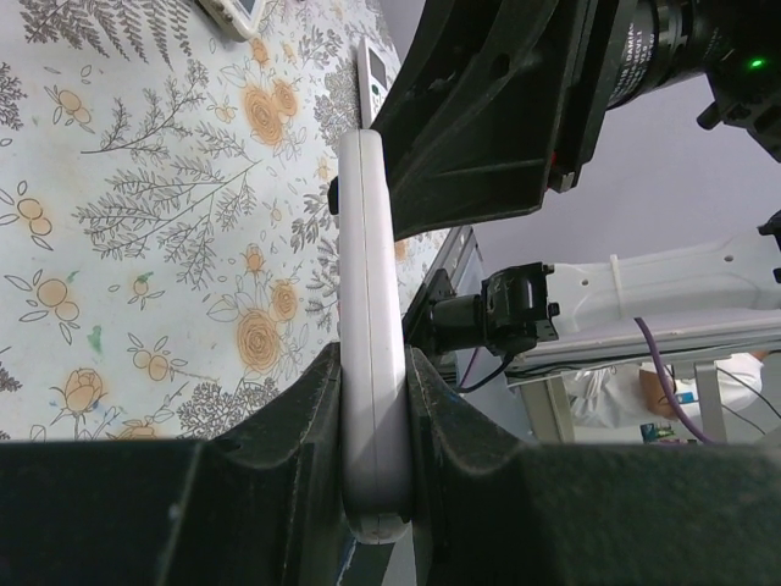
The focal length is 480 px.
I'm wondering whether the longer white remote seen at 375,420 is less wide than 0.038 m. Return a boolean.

true

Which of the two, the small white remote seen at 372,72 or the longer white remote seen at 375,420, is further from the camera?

the small white remote

